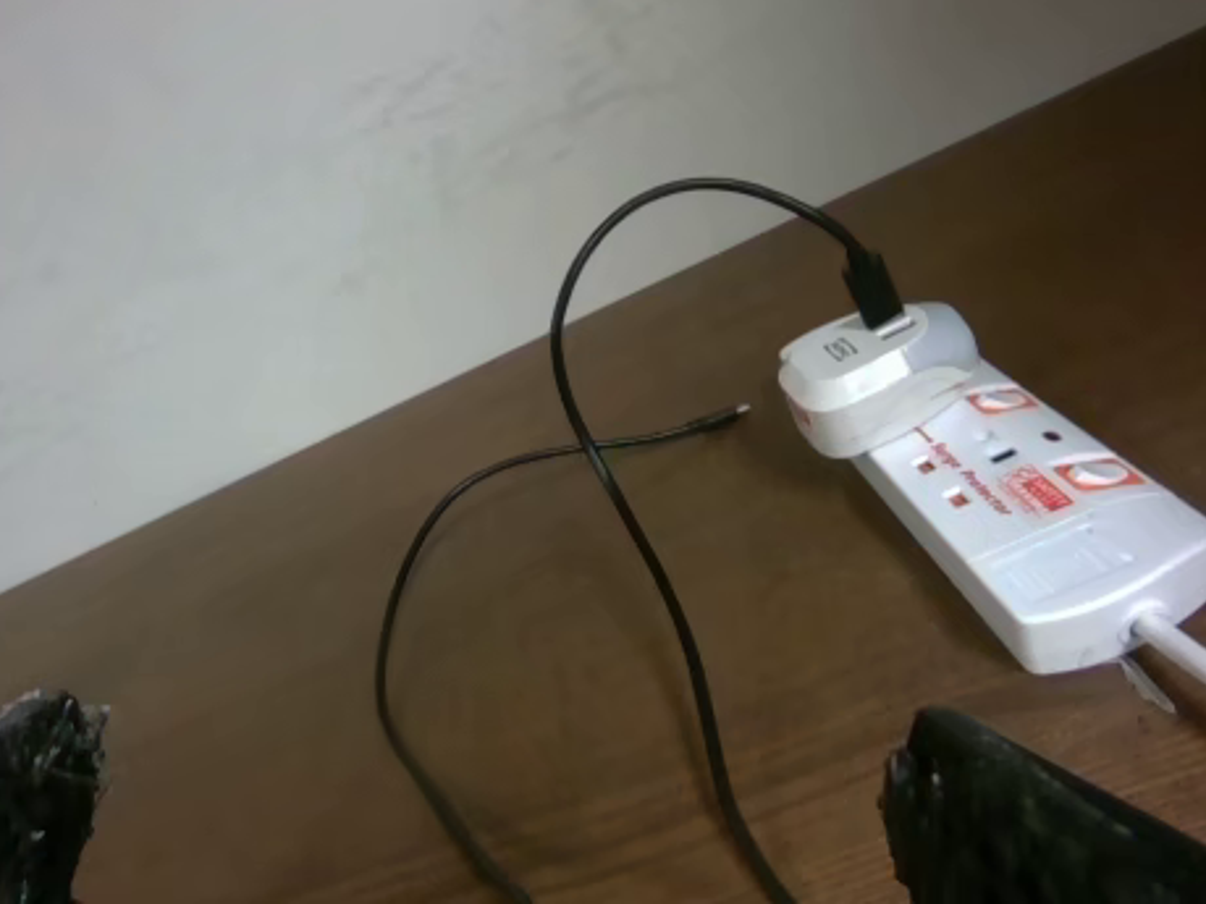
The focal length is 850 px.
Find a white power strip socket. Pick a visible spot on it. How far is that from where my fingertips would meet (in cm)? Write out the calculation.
Where the fingertips would meet: pixel (499, 742), depth ≈ 9.5 cm
White power strip socket: pixel (1070, 548), depth ≈ 25.5 cm
Forward = object depth - fingertip depth = 25.5 - 9.5 = 16.0 cm
Right of the fingertips ≈ 17.3 cm
Down from the fingertips ≈ 0.1 cm
Distance = sqrt(forward^2 + right^2 + down^2) = sqrt(16.0^2 + 17.3^2 + 0.1^2) = 23.6 cm
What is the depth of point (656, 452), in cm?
43.9
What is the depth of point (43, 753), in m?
0.085
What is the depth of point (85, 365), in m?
0.606
